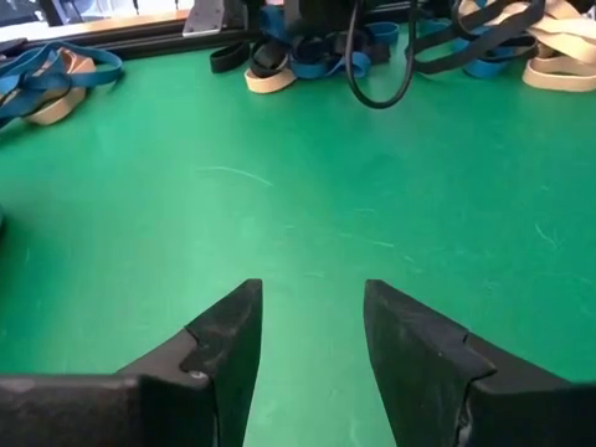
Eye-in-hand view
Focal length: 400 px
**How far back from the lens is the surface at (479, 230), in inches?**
That's 10.8 in.

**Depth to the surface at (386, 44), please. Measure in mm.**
Somewhere near 454 mm.

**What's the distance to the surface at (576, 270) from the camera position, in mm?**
About 246 mm from the camera.

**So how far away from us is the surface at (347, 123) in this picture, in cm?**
Roughly 37.1 cm.

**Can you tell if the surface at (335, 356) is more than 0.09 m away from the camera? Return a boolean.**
true

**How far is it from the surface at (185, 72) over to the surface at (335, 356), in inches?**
roughly 15.3 in

